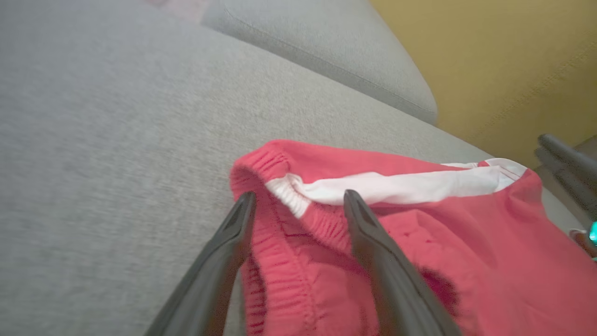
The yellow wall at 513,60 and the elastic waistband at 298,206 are 64.5 cm apart.
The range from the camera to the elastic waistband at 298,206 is 10.1 cm.
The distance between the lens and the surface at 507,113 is 47.5 cm.
